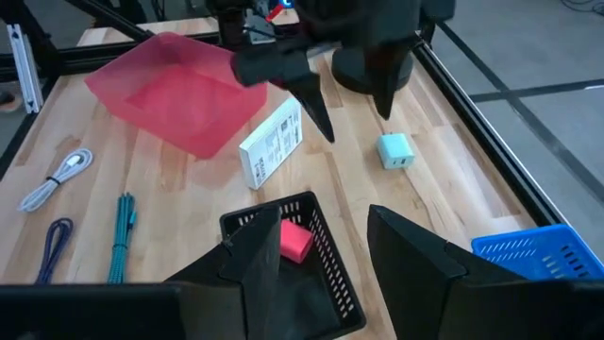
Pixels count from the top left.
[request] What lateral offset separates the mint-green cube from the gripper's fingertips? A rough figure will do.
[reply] right by 5 in
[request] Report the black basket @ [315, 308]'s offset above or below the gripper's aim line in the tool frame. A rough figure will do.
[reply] down by 8 in
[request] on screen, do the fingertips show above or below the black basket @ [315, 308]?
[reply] above
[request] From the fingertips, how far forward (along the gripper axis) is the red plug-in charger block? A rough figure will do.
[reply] 8 in
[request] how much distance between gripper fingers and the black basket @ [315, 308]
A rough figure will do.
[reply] 10 in
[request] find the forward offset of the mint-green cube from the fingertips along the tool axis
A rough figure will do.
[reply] 13 in
